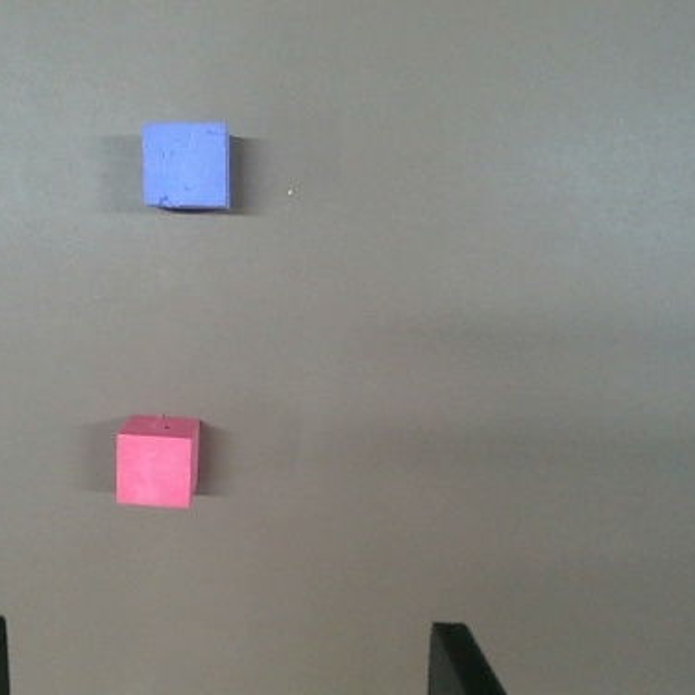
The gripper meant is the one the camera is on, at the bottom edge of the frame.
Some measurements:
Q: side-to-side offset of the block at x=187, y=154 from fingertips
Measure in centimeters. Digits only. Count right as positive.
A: -4.7
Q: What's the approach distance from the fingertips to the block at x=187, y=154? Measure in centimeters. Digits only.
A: 37.7
